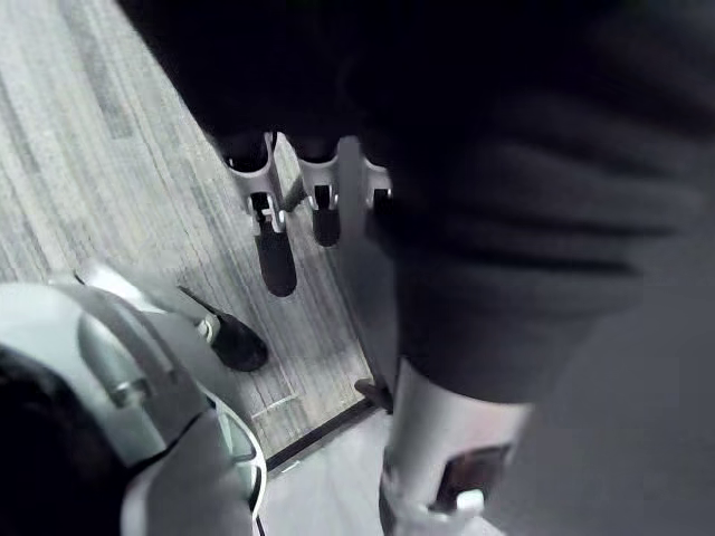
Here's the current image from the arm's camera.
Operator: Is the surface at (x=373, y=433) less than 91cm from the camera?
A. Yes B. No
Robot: A.
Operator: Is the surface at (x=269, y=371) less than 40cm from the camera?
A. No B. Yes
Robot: A.
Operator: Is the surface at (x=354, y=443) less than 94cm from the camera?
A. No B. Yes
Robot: B.
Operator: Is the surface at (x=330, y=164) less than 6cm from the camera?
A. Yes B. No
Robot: B.
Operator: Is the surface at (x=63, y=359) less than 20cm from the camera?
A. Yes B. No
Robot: A.
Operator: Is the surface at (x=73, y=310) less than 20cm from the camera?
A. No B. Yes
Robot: B.
